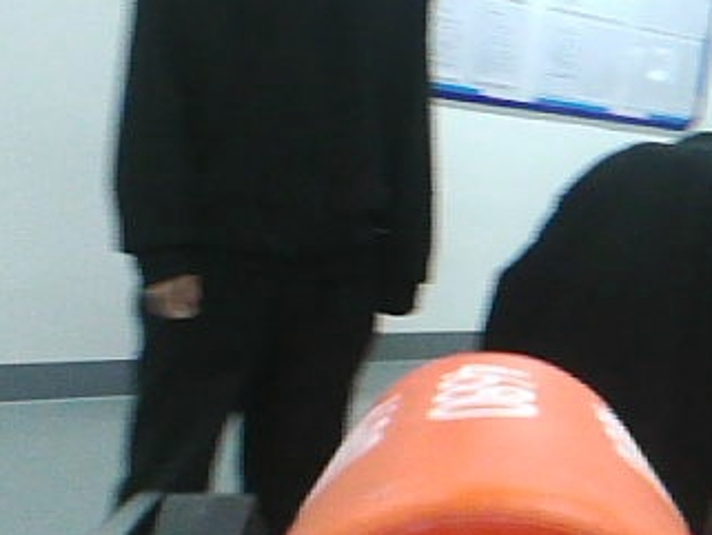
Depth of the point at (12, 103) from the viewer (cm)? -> 311.9 centimetres.
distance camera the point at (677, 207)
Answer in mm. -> 1203 millimetres.
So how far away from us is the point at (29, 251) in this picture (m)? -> 3.301 metres.
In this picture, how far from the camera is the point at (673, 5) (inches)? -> 157.6 inches.
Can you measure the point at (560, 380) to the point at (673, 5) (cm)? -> 416.7 centimetres.
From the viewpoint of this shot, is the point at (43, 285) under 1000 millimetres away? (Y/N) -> N.
